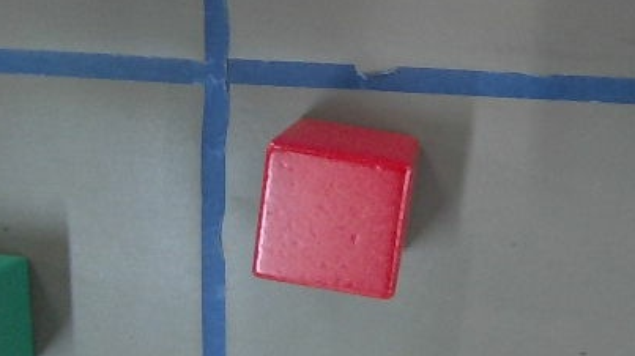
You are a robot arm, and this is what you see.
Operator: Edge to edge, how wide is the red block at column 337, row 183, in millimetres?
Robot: 48
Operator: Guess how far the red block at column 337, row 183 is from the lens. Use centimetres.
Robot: 23.3
